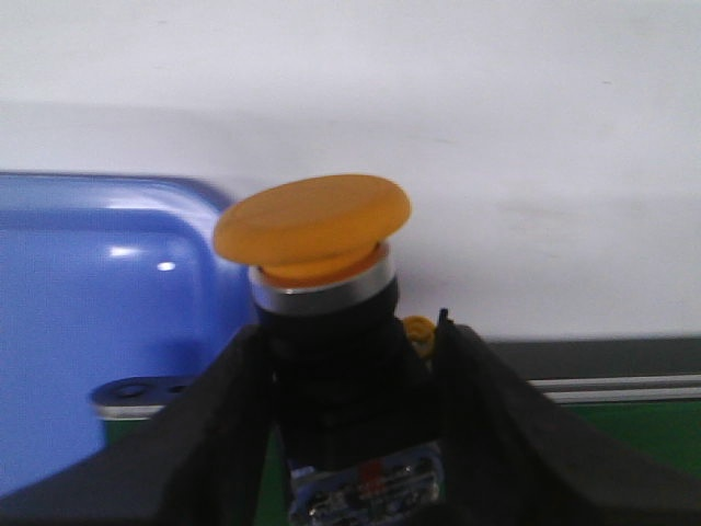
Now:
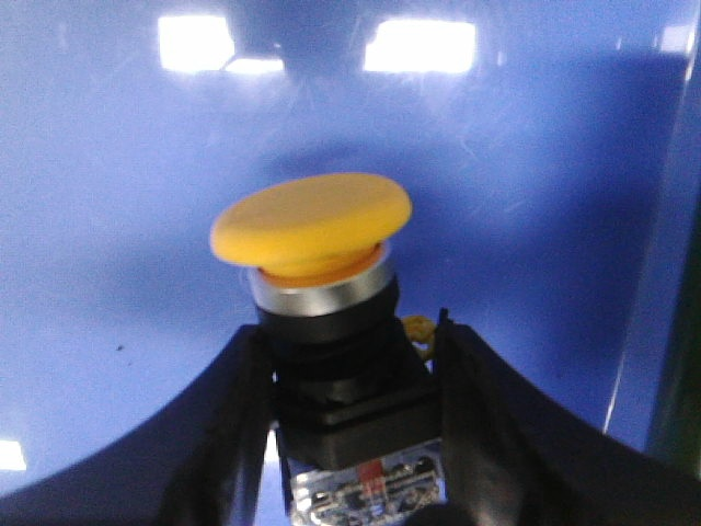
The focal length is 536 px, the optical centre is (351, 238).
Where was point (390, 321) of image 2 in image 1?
on the gripper
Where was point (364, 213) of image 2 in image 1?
moved
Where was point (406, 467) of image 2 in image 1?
moved
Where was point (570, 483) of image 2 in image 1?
on the gripper
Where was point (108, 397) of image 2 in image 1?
out of view
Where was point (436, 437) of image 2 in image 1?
moved
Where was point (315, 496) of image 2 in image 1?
moved
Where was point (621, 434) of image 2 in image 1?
out of view
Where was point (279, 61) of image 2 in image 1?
out of view
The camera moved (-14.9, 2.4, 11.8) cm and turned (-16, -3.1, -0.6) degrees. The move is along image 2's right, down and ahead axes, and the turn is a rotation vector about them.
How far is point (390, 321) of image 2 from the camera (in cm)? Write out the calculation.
Same point in image 1: it moves with the camera, so can't triangulate
Depth by eye ~ 11.4 cm
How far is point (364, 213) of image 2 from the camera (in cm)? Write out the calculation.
Same point in image 1: it moved, so can't triangulate
Depth by eye ~ 10.5 cm
